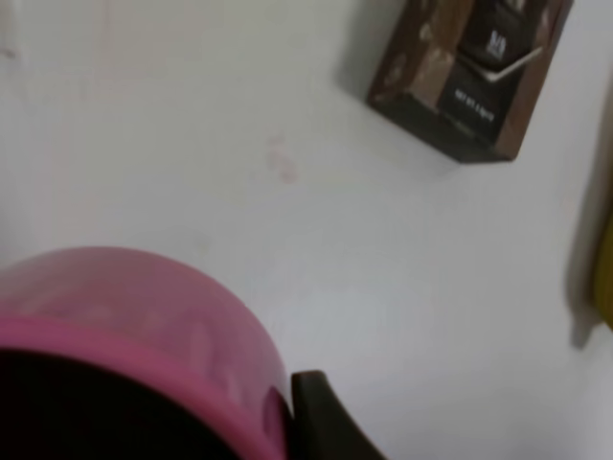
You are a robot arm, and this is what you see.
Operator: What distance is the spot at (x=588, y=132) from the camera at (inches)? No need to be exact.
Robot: 14
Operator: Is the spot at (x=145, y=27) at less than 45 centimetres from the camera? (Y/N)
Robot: Y
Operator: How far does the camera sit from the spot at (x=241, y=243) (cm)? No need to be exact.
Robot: 25
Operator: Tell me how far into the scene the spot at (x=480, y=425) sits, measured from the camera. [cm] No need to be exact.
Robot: 34
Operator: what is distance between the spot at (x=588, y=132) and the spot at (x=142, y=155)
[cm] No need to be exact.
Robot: 26
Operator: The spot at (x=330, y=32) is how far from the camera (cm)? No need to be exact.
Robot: 26
